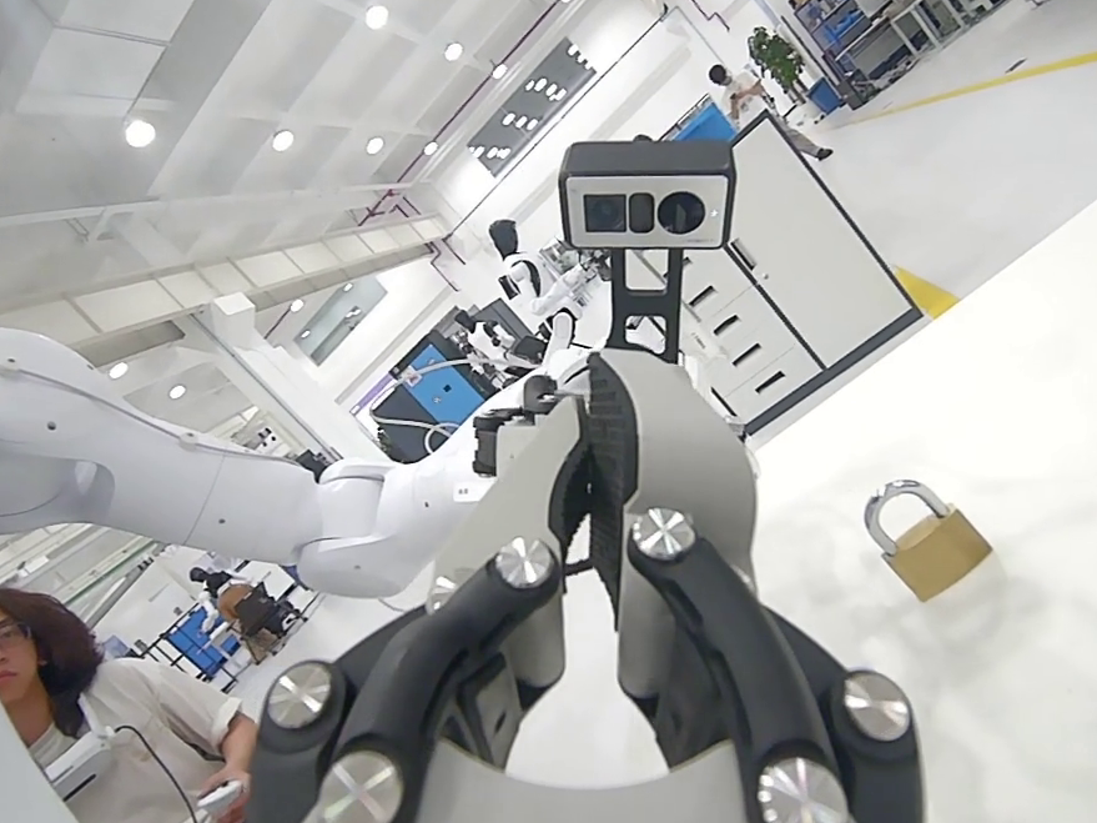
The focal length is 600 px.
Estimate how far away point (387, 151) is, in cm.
630.8
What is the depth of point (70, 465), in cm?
42.8
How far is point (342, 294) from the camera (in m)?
5.999
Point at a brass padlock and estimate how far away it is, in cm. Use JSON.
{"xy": [945, 545], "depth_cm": 29.9}
